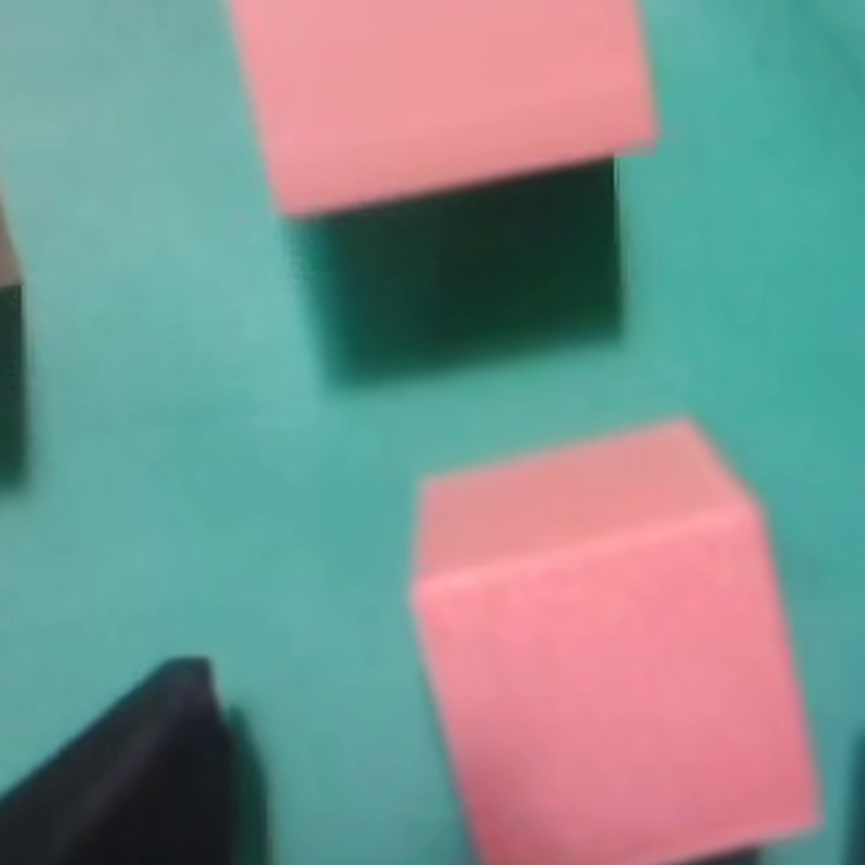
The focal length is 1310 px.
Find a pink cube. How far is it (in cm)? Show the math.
Position in the image: (612, 655)
Endpoints: (438, 703), (783, 619)
Apparent size = √((783 - 438)² + (703 - 619)²) = 355 px
True size ≈ 3.0 cm
Distance = focal length × true size / apparent size = 1310 × 3.0 / 355 = 11.1 cm
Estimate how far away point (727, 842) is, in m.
0.114
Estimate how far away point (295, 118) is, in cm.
9.9
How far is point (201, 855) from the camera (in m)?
0.101
